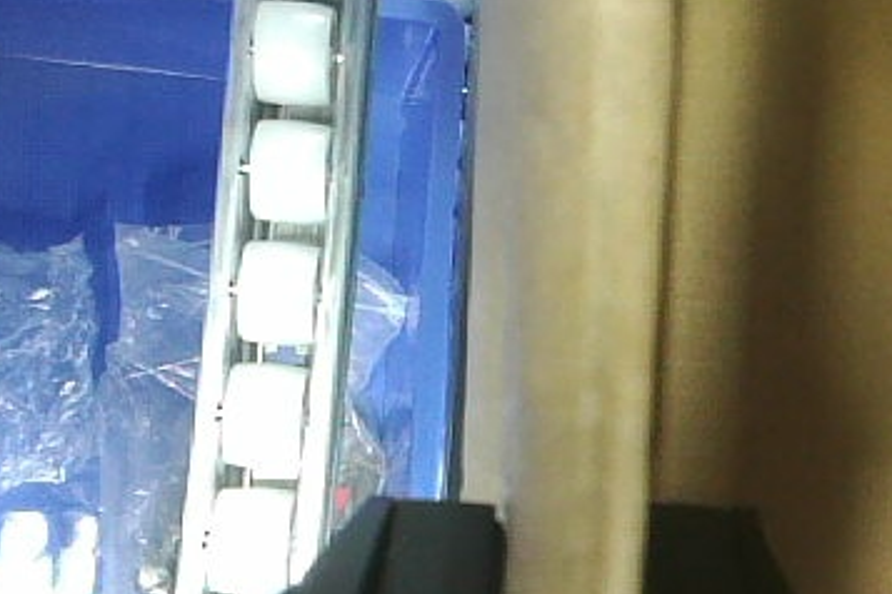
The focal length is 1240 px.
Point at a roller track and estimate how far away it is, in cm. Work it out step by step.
Pixel: (276, 280)
Edges: (219, 223), (355, 237)
Apparent span = √((355 - 219)² + (237 - 223)²) = 137 px
Real span ≈ 4.3 cm
Depth = focal length · real span / apparent span = 1240 · 4.3 / 137 = 38.9 cm
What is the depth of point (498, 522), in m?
0.109
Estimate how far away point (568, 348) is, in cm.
8.6
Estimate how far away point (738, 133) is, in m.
0.315
